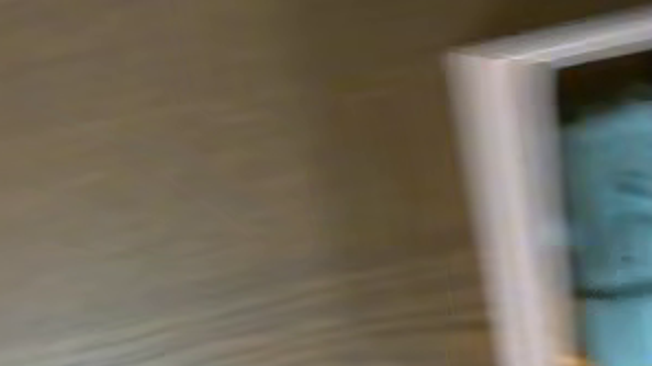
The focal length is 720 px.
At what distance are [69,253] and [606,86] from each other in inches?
8.48

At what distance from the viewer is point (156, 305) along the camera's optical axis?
0.29 meters

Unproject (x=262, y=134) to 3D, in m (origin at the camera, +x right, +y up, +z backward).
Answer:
(-0.024, 0.018, -0.271)

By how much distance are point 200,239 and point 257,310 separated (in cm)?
3.6

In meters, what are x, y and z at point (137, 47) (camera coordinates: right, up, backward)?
(-0.071, 0.050, -0.267)

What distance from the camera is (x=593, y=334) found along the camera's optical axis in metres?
0.21

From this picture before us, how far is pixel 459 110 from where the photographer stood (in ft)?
0.87

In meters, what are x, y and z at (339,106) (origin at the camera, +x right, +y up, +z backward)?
(0.005, 0.028, -0.267)

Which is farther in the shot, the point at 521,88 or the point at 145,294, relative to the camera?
the point at 145,294

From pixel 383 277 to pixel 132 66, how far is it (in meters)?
0.12

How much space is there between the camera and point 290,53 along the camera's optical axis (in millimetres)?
264

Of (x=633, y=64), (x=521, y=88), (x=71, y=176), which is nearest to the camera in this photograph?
(x=521, y=88)

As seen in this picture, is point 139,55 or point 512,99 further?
point 139,55

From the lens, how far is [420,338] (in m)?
0.28

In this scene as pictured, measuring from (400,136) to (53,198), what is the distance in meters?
0.14

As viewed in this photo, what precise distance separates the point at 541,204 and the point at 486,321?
9.2 centimetres

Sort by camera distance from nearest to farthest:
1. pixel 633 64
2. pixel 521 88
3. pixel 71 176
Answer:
1. pixel 521 88
2. pixel 633 64
3. pixel 71 176

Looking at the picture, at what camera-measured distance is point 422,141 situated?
26.7 centimetres

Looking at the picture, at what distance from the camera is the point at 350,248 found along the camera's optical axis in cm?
27.7

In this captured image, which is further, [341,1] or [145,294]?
[145,294]

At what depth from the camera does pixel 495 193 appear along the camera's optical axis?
0.886 ft

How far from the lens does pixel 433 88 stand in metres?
0.26

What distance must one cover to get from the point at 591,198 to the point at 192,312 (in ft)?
0.54
